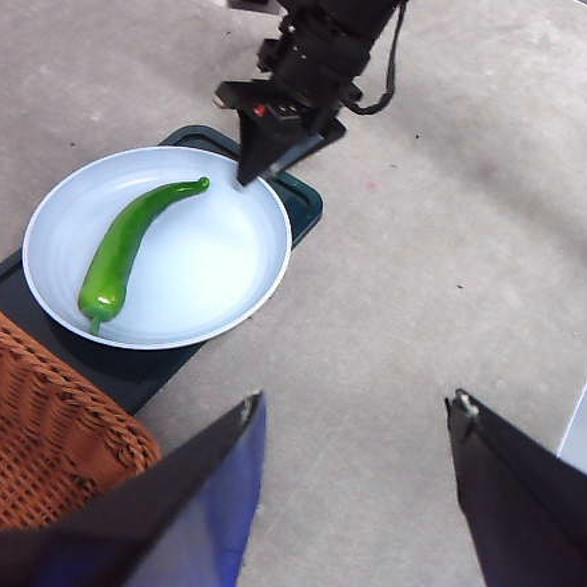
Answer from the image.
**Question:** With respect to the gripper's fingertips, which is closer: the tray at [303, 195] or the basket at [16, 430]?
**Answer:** basket

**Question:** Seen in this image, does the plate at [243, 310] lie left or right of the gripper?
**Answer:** left

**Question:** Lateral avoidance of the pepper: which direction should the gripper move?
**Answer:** right

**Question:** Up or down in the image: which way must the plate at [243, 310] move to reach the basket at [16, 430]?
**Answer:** down

